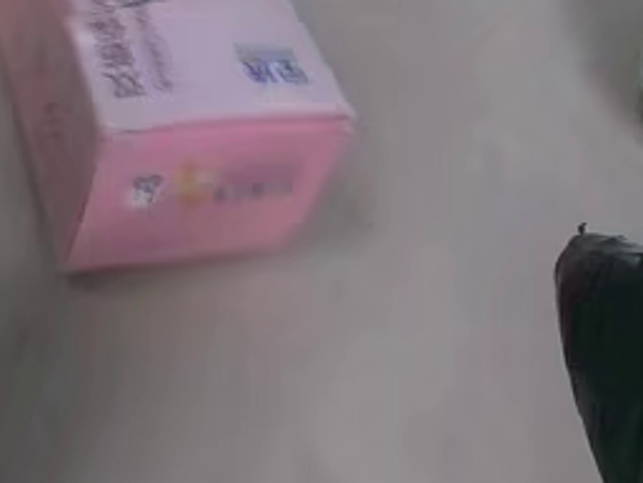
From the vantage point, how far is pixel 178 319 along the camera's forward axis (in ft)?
0.698

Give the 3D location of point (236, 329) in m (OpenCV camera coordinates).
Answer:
(-0.019, 0.019, 0.216)

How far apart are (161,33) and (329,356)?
0.078 metres

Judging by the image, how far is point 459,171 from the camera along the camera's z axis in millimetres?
266

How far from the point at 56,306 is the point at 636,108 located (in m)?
0.183

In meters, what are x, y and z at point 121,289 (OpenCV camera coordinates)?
(-0.044, 0.011, 0.213)

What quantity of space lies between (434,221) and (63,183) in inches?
3.69

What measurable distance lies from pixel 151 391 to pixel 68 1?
82mm

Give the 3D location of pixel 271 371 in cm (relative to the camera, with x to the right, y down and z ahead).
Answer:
(-1.1, 2.8, 21.3)

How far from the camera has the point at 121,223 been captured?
201mm

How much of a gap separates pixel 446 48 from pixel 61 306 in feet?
0.476

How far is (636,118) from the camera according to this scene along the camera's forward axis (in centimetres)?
30.1

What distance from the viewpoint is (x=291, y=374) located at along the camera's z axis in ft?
0.701

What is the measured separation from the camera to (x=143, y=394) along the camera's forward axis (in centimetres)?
20.2

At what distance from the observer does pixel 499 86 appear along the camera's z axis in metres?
0.292

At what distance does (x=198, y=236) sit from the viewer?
216 mm

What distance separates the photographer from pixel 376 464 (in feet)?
0.683

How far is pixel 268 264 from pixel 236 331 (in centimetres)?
2.0
